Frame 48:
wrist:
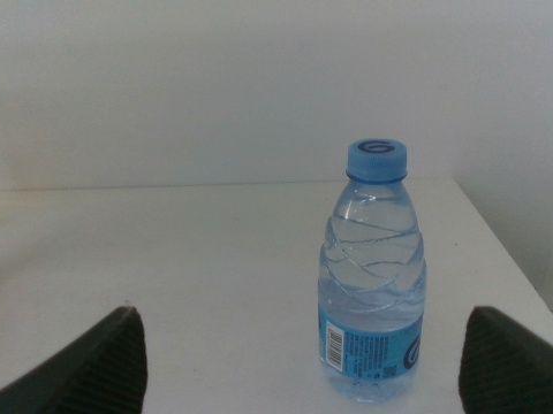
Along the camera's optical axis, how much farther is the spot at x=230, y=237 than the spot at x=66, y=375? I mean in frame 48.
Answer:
about 444 mm
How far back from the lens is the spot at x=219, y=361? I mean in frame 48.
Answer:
about 365 mm
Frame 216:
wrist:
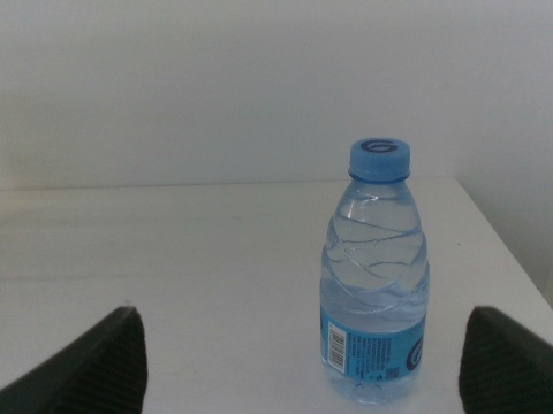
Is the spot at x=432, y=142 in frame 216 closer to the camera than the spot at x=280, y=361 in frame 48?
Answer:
no
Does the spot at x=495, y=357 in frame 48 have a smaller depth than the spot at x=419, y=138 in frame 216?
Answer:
yes
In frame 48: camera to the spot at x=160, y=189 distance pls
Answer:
about 644 mm
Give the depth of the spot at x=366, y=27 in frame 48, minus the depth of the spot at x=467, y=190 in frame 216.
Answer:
-88 mm
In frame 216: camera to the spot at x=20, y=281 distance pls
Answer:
about 466 mm
